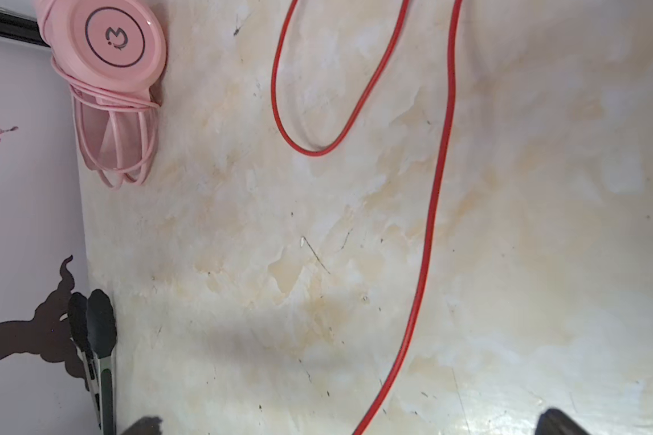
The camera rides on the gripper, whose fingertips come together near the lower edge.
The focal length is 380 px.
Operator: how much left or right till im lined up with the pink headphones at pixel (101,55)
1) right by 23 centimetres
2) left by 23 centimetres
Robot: 2
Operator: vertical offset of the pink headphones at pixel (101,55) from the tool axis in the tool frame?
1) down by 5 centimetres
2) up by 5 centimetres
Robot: 2
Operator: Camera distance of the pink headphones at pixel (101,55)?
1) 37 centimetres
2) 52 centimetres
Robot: 1
